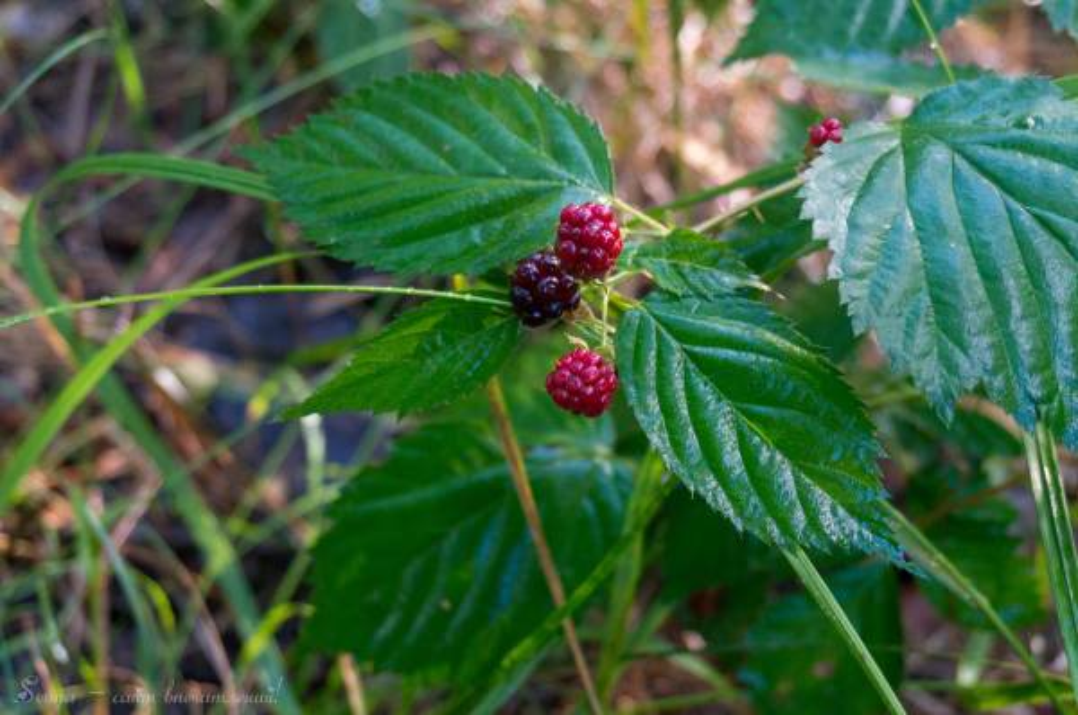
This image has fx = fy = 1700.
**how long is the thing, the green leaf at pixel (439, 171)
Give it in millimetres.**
69 mm

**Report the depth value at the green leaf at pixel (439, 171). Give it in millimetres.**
349 mm

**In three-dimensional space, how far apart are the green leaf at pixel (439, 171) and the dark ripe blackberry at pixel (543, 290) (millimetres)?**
48 mm

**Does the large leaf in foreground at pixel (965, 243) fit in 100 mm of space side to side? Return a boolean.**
True

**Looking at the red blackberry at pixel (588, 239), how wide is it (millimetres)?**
14 mm

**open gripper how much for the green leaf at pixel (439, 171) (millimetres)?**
40 mm

